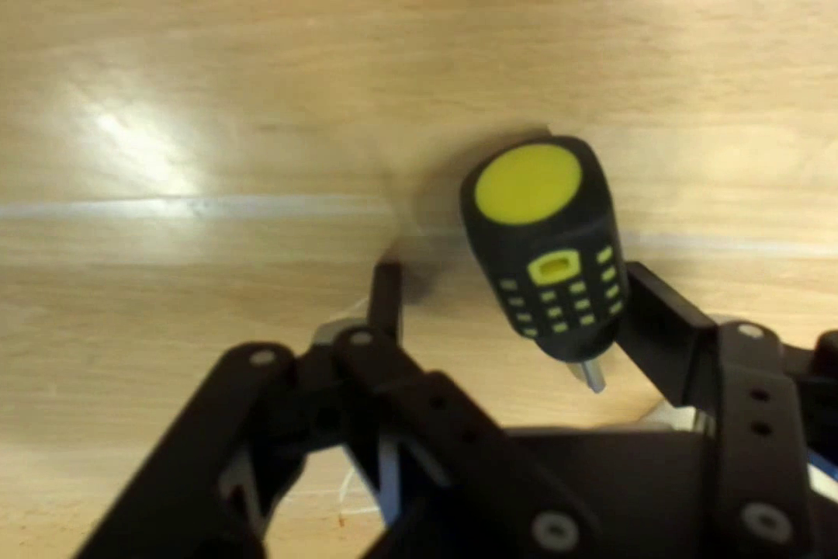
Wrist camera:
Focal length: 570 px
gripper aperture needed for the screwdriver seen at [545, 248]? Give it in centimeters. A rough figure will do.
About 3 centimeters
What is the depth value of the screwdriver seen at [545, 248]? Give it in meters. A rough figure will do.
About 0.12 meters
